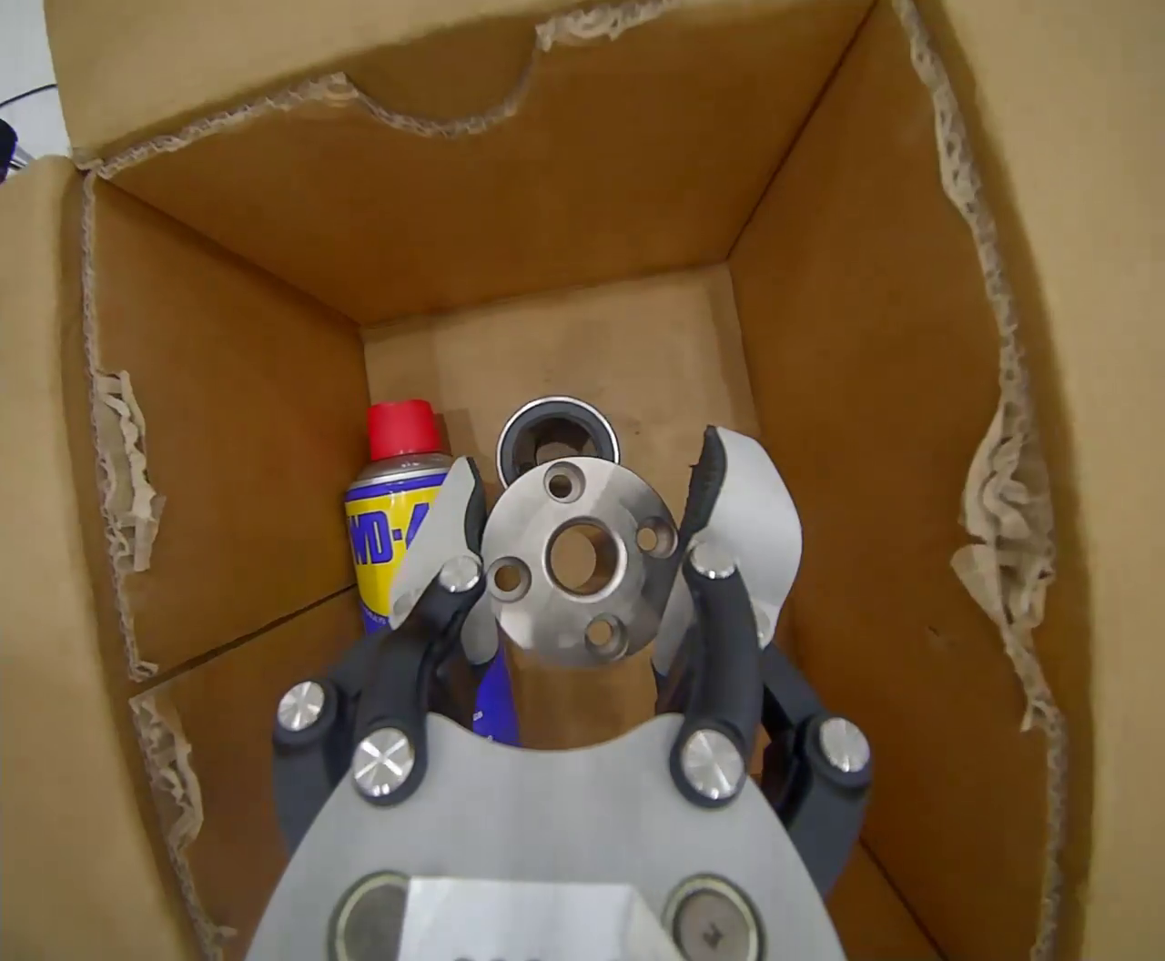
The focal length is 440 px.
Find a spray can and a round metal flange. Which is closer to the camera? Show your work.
Spray can: pixel (390, 499), depth ≈ 19.4 cm
Round metal flange: pixel (601, 615), depth ≈ 11.3 cm
Depths: 11.3 < 19.4
Closer to the camera: round metal flange
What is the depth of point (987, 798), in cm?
11.0
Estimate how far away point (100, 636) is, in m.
0.108
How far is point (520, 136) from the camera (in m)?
0.132
